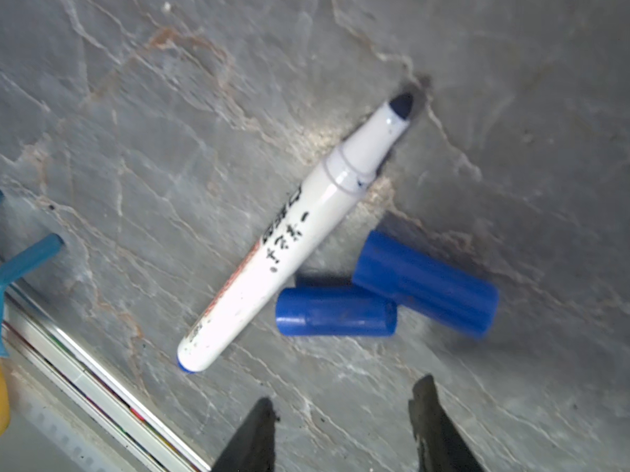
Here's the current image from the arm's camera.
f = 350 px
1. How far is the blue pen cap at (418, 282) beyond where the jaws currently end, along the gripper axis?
I'd say 0.007m.
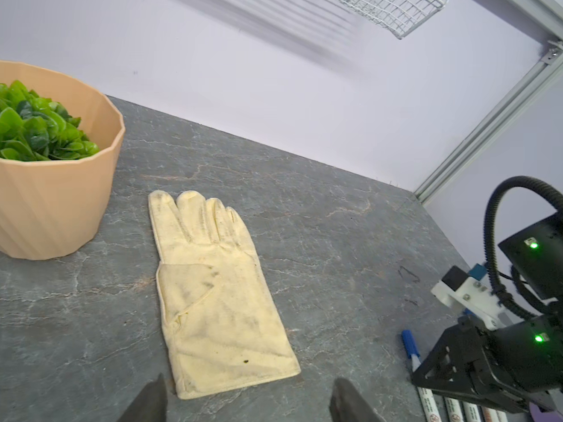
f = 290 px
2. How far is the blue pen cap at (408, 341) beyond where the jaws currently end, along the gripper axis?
I'd say 0.229m.
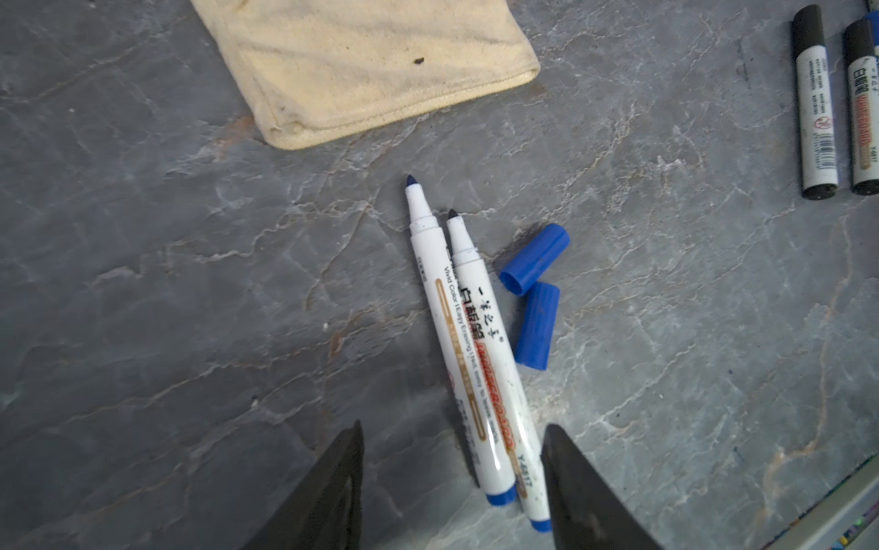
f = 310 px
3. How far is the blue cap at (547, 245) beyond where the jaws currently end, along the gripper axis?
I'd say 0.065m.
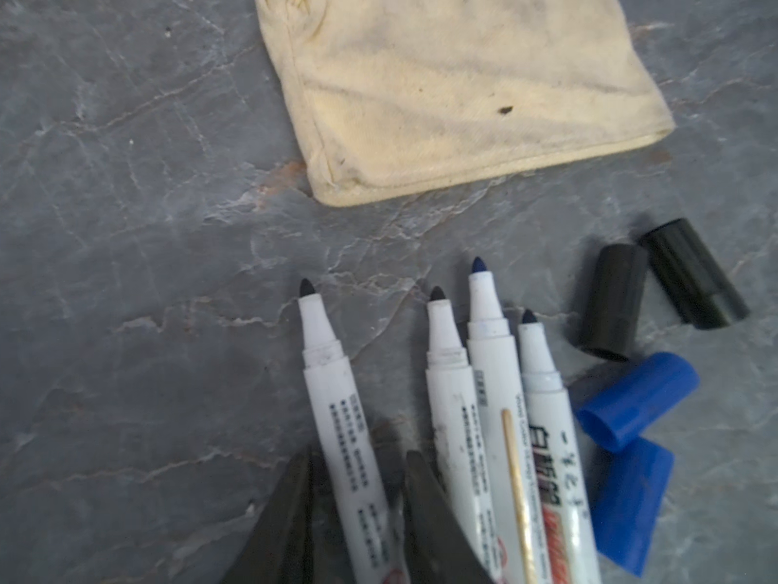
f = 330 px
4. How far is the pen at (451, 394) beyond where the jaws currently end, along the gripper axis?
I'd say 0.009m.
